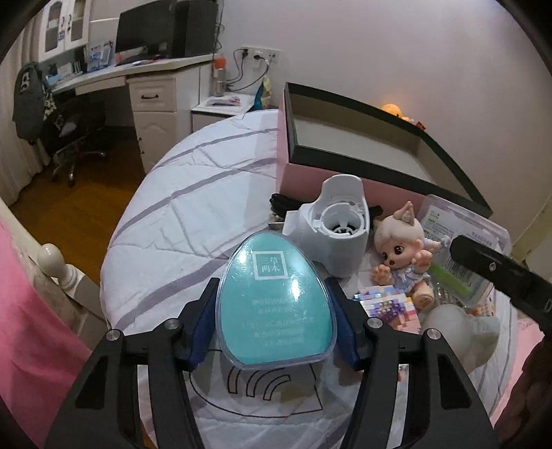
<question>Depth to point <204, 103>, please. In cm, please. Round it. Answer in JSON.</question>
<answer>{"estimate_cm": 102}</answer>
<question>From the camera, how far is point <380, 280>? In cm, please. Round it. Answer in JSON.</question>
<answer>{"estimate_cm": 14}</answer>
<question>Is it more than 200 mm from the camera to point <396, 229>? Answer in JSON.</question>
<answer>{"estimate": false}</answer>
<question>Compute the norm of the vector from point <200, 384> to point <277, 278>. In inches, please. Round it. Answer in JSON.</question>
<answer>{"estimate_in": 3}</answer>
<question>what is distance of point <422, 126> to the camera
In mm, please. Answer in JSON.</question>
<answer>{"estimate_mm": 1045}</answer>
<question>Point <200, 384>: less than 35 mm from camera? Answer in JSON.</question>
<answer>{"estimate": false}</answer>
